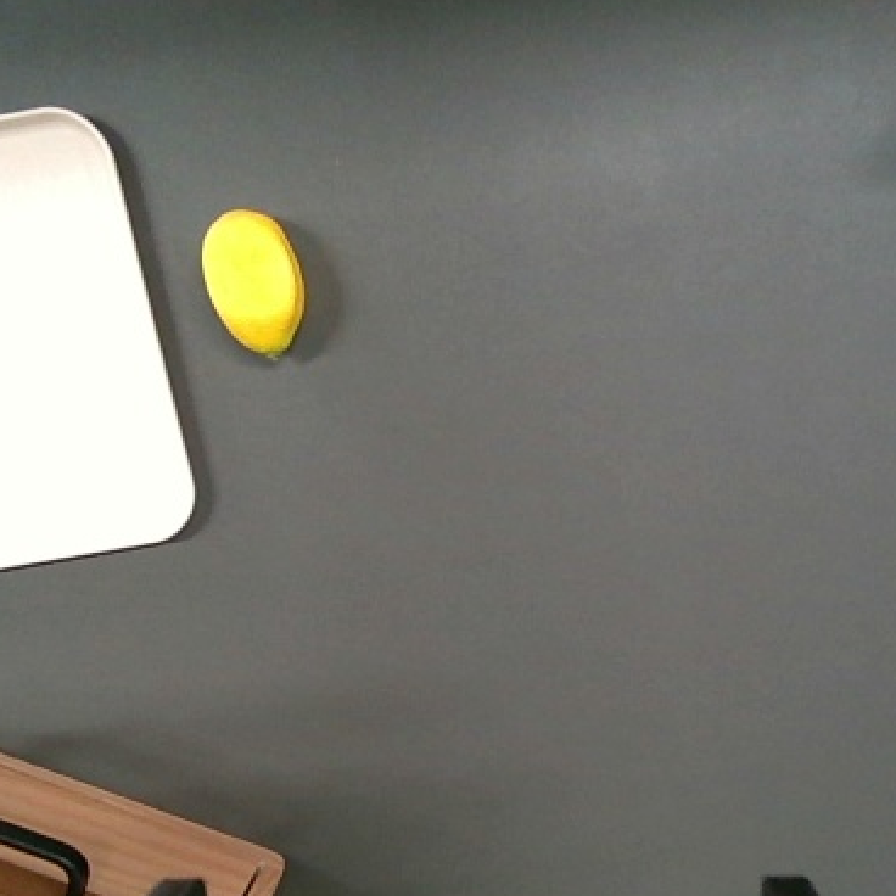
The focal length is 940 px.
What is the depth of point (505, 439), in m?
0.62
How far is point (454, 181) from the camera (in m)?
0.58
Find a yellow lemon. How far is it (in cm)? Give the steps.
Pixel: (249, 266)
Endpoints: (222, 215), (286, 344)
Apparent size = √((286 − 222)² + (344 − 215)²) = 144 px
Physical size ≈ 8.2 cm
Depth = focal length × physical size / apparent size = 940 × 8.2 / 144 = 53.5 cm
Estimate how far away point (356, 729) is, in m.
0.66
